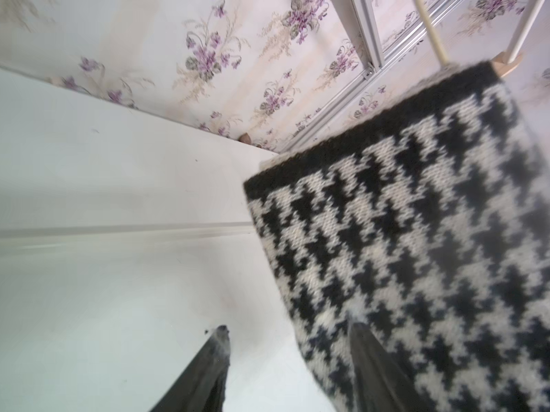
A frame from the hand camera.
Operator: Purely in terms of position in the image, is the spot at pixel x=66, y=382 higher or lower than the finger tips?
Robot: Lower.
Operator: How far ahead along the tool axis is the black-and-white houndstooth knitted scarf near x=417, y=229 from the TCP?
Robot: 65 mm.
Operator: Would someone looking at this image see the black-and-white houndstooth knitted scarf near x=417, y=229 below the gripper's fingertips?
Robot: No.
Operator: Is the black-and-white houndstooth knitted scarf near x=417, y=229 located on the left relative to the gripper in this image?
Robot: No.
